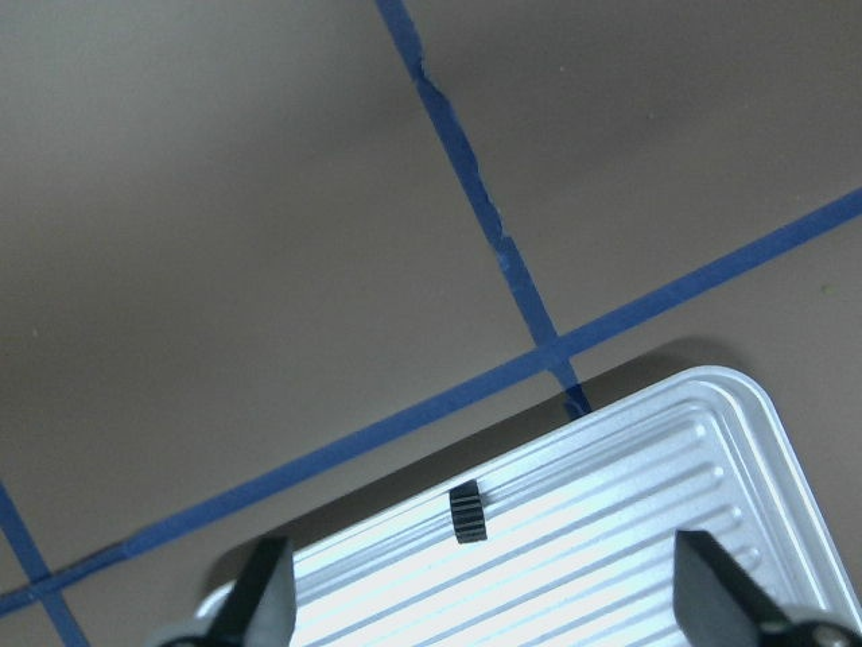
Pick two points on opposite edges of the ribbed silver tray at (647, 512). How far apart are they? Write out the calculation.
True span ≈ 19.8 cm
Opposite edges: (328, 538), (814, 496)
Apparent span = sqrt((814 - 328)^2 + (538 - 496)^2) = 488 px
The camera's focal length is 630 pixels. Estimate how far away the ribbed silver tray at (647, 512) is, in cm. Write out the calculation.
Distance from the camera = focal length * true span / apparent span = 630 * 19.8 / 488 = 25.6 cm
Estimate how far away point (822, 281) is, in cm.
25.7
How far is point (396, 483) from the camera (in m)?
0.266
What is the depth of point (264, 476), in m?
0.266
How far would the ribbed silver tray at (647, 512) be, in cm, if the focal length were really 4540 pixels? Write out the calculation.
Distance from the camera = focal length * true span / apparent span = 4540 * 19.8 / 488 = 184.2 cm
